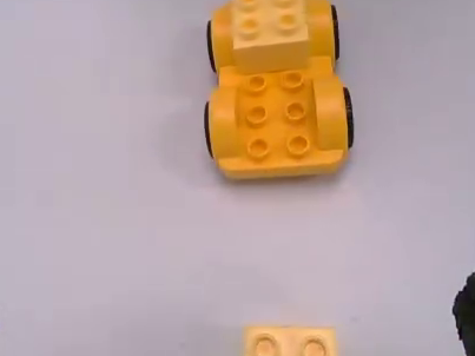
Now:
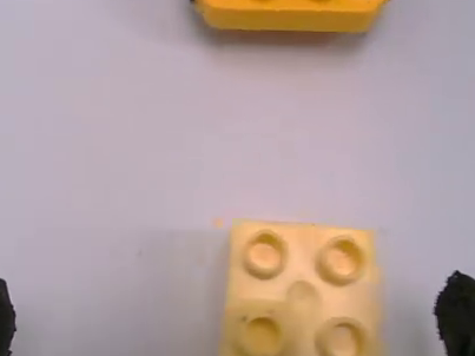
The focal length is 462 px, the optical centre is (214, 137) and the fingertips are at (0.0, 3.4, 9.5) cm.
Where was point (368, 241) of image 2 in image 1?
[331, 336]
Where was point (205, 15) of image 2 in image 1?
[221, 169]
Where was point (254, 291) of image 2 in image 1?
out of view
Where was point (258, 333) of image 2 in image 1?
out of view
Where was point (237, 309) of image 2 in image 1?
out of view
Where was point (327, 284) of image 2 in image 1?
out of view
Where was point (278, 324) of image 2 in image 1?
out of view
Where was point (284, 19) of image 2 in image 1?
[275, 172]
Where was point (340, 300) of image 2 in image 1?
out of view
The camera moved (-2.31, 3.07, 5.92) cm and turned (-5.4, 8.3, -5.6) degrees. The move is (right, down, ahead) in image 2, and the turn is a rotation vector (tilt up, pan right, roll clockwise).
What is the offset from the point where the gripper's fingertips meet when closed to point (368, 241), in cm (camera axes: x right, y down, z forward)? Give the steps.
In image 1: (331, 336)
Lens distortion: small
Corrected for the turn = (331, 336) rotated by (5.4, -8.3, 5.6) degrees = (242, 289)
Parallax in x = 242 − 368 = -126 px
Pixels from centre = 242 − 214 = 28 px
Depth = (focal length × move right − pixels from centre × move ahead) / parallax = (462 × (-2.31) − 28 × 5.92) / (-126) = (-1067.22 − 165.76) / (-126) = -1232.98 / (-126) = 9.8 cm
Right of the camera = (x − centre x) × depth / focal length = (368 − 214) × 9.8 / 462 = 3.3 cm
Down from the camera = (y − centre y) × depth / focal length = (241 − 137) × 9.8 / 462 = 2.2 cm
Offset = (right, down, depth) − fingertips = (3.3, 2.2, 9.8) − (0.0, 3.4, 9.5) = (3.3, -1.2, 0.3) cm
Between the fingers? maybe
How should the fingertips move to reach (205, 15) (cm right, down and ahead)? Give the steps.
In image 1: (221, 169)
Lens distortion: small
Corrected for the turn = (221, 169) rotated by (5.4, -8.3, 5.6) degrees = (153, 123)
Parallax in y = 123 − 15 = 108 px
Pixels from centre = 123 − 137 = -14 px
Depth = (focal length × move down − pixels from centre × move ahead) / parallax = (462 × 3.07 − (-14) × 5.92) / 108 = (1418.34 − (-82.88)) / 108 = 1501.22 / 108 = 13.9 cm
Right of the camera = (x − centre x) × depth / focal length = (205 − 214) × 13.9 / 462 = -0.3 cm
Down from the camera = (y − centre y) × depth / focal length = (15 − 137) × 13.9 / 462 = -3.7 cm
Offset = (right, down, depth) − fingertips = (-0.3, -3.7, 13.9) − (0.0, 3.4, 9.5) = (-0.3, -7.1, 4.4) cm
Between the fingers? no
